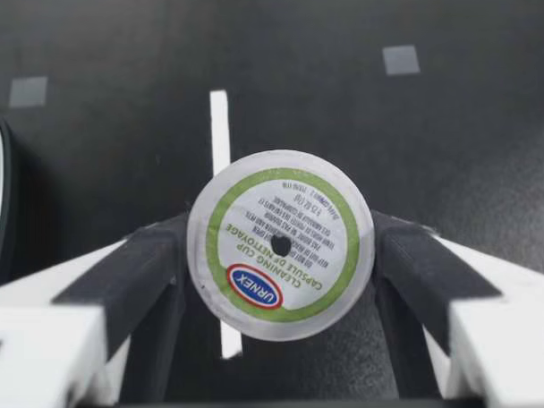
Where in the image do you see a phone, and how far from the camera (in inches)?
This photo doesn't show any phone.
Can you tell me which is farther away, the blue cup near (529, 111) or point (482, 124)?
I don't see any blue cup in this image.
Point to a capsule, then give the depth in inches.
(281, 246), 4 inches
